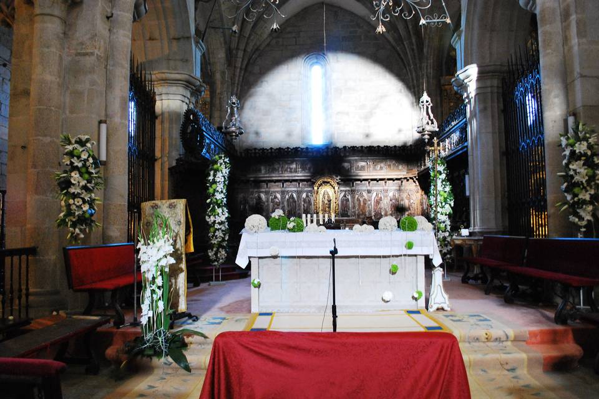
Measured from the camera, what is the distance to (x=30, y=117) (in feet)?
18.8

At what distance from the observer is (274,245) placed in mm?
5676

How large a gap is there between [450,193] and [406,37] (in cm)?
859

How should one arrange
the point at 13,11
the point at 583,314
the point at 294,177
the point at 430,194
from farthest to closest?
the point at 294,177
the point at 430,194
the point at 13,11
the point at 583,314

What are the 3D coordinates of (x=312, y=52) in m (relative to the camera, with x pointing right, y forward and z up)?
(0.56, 17.34, 6.12)

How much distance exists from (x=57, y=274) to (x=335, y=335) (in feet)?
16.4

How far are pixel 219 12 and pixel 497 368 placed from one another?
1461 cm

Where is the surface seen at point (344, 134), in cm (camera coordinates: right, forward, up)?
(182, 1678, 262)

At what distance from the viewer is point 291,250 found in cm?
565

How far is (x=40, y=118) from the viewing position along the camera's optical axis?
18.5 ft

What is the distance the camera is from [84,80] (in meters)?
6.04

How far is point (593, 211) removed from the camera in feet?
18.7

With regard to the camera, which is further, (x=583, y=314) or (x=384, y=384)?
(x=583, y=314)

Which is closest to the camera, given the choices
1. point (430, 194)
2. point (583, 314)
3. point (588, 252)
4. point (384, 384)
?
point (384, 384)

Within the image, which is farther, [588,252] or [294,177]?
[294,177]

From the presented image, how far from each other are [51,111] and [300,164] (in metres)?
10.1

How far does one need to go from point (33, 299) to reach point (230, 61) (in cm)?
1305

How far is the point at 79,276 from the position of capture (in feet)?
16.1

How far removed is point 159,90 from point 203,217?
3183 mm

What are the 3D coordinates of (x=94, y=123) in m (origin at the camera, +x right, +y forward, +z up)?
(-2.96, 6.03, 1.09)

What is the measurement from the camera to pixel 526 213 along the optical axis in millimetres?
8344

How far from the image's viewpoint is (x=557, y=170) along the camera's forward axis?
6.06 metres

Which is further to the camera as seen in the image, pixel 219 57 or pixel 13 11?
pixel 219 57
